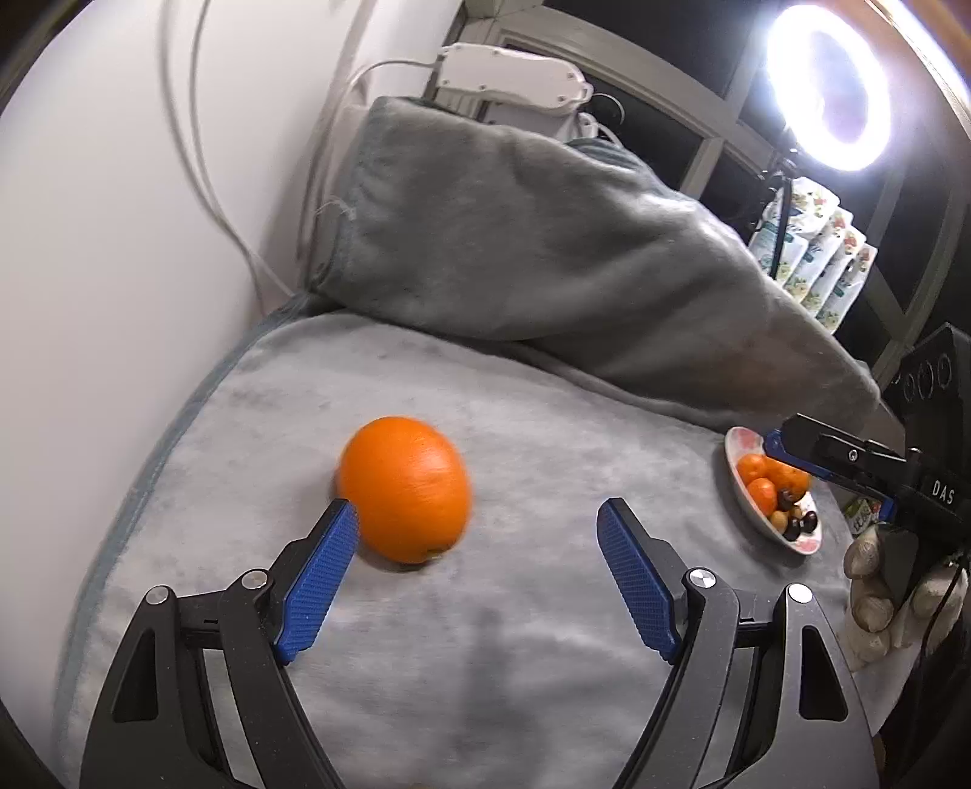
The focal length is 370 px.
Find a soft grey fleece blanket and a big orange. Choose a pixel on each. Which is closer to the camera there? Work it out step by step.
Soft grey fleece blanket: at (473, 231), depth ~ 28.2 cm
Big orange: at (402, 475), depth ~ 15.8 cm
Depths: 15.8 < 28.2
Answer: big orange
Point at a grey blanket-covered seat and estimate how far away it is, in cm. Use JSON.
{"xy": [595, 324], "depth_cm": 32.5}
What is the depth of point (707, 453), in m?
0.350
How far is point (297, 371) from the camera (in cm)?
24.5
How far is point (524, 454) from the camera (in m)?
0.264
